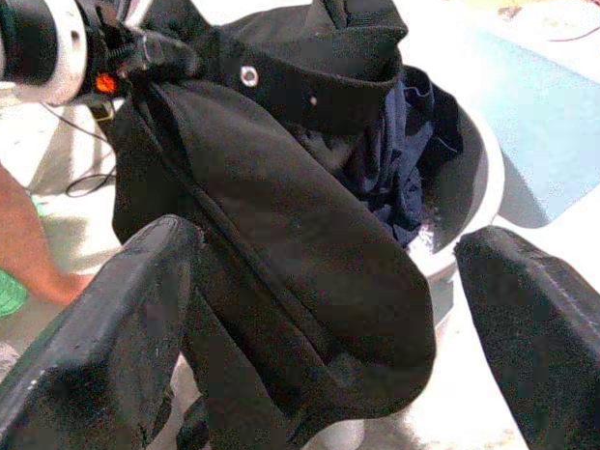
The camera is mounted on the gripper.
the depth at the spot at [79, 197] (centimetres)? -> 106.0 cm
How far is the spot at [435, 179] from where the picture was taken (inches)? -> 17.2 in
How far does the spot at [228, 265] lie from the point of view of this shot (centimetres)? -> 28.2 cm
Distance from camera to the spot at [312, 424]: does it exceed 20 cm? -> Yes
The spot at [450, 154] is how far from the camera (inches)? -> 16.3 in
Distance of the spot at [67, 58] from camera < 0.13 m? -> No
